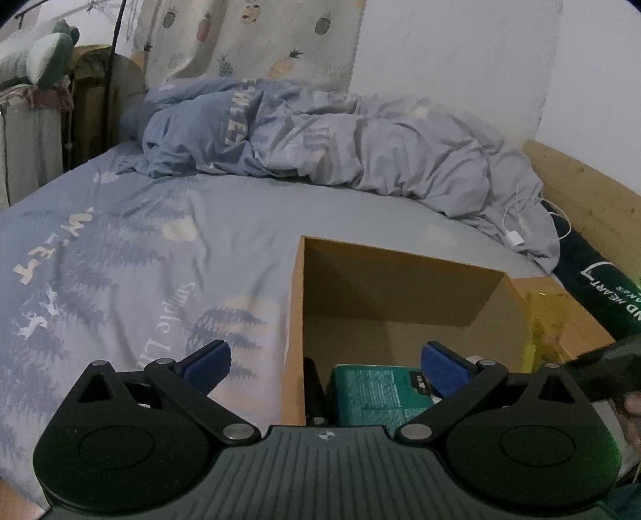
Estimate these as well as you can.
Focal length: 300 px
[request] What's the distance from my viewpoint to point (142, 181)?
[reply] 634 mm
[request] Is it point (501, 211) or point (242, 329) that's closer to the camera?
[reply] point (242, 329)
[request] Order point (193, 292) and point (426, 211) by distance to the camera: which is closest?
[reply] point (193, 292)
